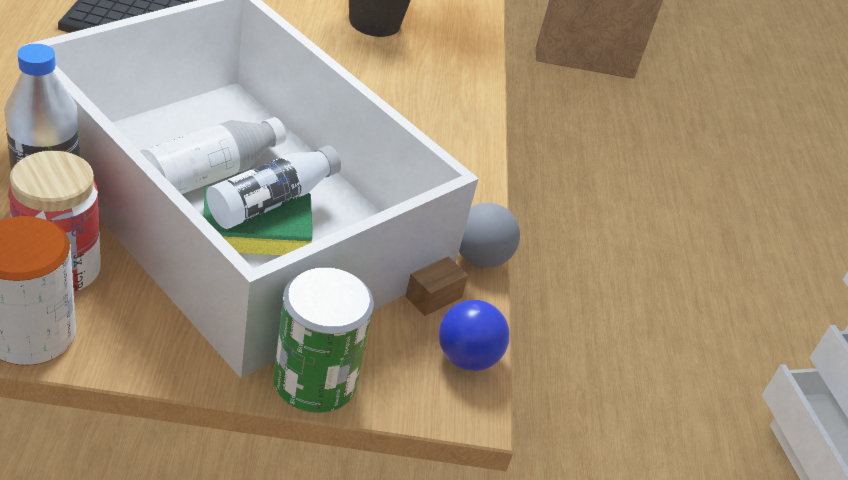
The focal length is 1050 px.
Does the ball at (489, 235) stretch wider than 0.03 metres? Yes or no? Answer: yes
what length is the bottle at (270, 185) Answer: About 0.140 metres, I think.
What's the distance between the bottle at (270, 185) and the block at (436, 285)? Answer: It comes to 0.186 metres.
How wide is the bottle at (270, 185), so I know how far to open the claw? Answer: It measures about 0.042 metres.
